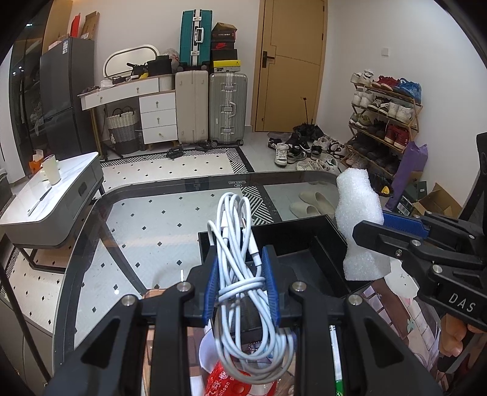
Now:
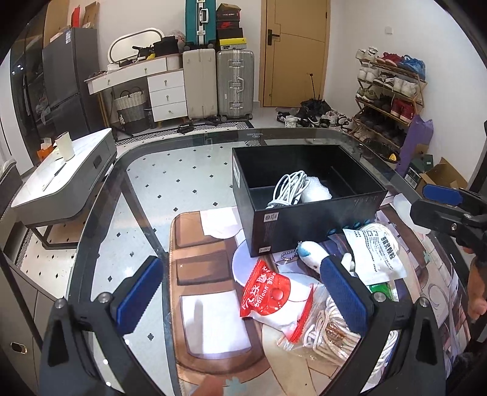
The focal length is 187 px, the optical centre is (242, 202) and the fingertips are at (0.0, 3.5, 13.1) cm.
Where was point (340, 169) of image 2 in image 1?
[325, 241]
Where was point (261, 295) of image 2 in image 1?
[222, 390]
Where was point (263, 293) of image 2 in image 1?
[224, 388]
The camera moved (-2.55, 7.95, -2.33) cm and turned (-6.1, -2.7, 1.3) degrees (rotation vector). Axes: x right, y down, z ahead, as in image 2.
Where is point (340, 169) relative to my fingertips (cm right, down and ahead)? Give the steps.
Same point in image 1: (325, 241)
Lens distortion: too large to triangulate
Depth ≈ 26.3 cm
Right of the camera ≈ 15.5 cm
Down from the camera ≈ -5.2 cm
From the fingertips = (right, down, depth) - fingertips = (15.5, -5.2, 26.3) - (0.0, 3.5, 13.1) = (15.5, -8.7, 13.2) cm
If I closed now, would that point be between the fingertips? no
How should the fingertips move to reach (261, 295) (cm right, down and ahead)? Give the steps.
Same point in image 1: (222, 390)
Lens distortion: too large to triangulate
Depth ≈ 14.7 cm
Right of the camera ≈ 1.6 cm
Down from the camera ≈ 8.1 cm
From the fingertips = (right, down, depth) - fingertips = (1.6, 8.1, 14.7) - (0.0, 3.5, 13.1) = (1.6, 4.6, 1.6) cm
If I closed now, would that point be between the fingertips? no
